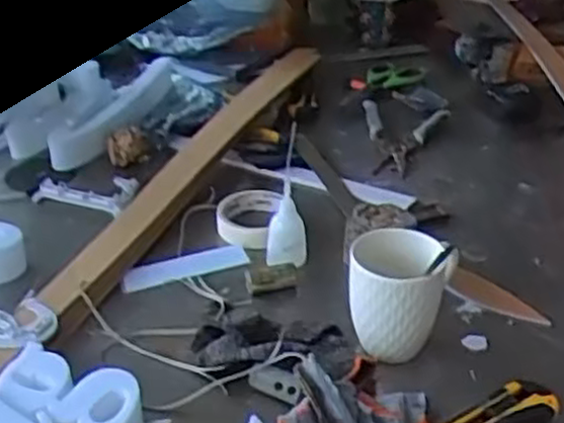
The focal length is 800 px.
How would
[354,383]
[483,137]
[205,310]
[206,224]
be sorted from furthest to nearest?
[483,137]
[206,224]
[205,310]
[354,383]

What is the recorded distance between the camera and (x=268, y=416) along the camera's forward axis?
0.680m

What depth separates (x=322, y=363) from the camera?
0.663m

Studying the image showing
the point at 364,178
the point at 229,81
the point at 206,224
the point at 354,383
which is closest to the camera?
the point at 354,383

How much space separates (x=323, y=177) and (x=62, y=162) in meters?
0.336

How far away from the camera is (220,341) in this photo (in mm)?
706

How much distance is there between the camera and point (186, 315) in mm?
780

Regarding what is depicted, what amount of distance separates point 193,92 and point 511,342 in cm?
60.2

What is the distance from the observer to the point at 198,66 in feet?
4.292

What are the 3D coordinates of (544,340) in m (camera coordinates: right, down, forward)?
(0.249, 0.123, 0.767)

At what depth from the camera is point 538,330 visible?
77.8 centimetres

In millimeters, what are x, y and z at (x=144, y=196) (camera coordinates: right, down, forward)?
(-162, -17, 936)

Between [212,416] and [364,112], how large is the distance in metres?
0.635

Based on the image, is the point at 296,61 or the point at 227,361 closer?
the point at 227,361

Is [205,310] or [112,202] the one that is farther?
[112,202]

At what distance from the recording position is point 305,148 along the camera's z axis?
108.2 cm

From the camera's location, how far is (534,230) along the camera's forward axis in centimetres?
96.4

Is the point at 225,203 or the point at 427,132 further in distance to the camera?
the point at 427,132

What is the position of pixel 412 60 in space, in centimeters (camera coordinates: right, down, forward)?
(22.3, -25.9, 137.2)

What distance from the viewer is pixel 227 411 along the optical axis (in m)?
0.667

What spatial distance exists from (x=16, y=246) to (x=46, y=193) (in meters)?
0.148

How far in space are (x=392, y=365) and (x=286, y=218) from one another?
0.199 m

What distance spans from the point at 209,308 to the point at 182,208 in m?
0.188
